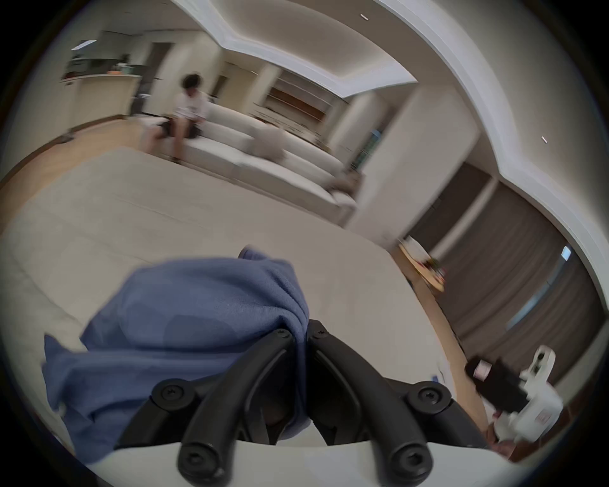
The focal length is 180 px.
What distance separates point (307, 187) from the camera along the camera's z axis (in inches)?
74.26

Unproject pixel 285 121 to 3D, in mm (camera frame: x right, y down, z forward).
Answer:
(-578, -3779, 4717)

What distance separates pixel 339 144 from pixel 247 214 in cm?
333.0

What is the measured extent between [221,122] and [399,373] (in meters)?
2.705

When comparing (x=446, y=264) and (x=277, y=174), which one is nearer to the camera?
(x=277, y=174)

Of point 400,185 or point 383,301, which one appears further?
point 400,185

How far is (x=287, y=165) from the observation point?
2.101m

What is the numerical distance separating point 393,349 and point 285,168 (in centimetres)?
210.4

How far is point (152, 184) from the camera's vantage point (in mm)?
527

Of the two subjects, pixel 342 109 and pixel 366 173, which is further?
pixel 342 109

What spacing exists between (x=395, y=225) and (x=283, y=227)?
1823 mm

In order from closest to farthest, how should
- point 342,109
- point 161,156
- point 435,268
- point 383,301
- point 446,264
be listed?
point 383,301, point 161,156, point 435,268, point 446,264, point 342,109

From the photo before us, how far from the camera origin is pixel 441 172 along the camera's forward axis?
64.91 inches

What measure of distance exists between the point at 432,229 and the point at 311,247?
3.367 meters

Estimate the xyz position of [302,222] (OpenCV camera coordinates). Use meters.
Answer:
(-0.012, -0.114, 0.922)

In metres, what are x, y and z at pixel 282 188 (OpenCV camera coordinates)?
(-0.224, -0.575, 1.778)

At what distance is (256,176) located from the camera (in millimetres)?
1675

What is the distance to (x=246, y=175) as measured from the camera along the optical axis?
165.8 centimetres

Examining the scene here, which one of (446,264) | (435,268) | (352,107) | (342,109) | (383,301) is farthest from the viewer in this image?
(342,109)

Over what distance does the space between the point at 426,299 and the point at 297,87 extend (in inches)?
245.01

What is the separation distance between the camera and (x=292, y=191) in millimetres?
1810

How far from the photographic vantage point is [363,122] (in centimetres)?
299.3

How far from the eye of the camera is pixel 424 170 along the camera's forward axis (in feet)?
5.340
